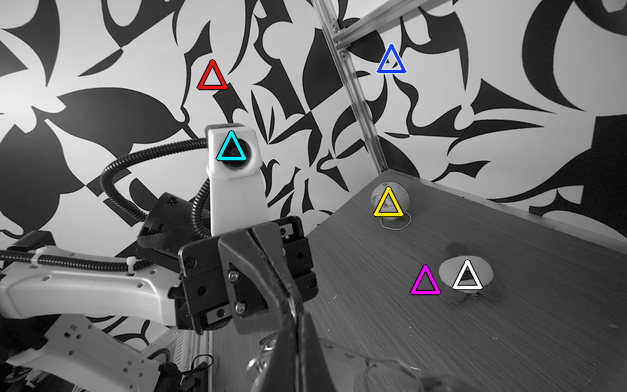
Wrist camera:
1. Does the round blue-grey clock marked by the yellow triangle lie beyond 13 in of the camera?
Yes
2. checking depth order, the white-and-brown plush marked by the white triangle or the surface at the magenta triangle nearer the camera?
white-and-brown plush marked by the white triangle
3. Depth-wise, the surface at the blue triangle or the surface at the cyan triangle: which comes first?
surface at the cyan triangle
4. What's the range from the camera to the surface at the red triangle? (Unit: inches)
21.9
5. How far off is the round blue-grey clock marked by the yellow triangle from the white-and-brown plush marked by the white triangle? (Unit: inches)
8.0
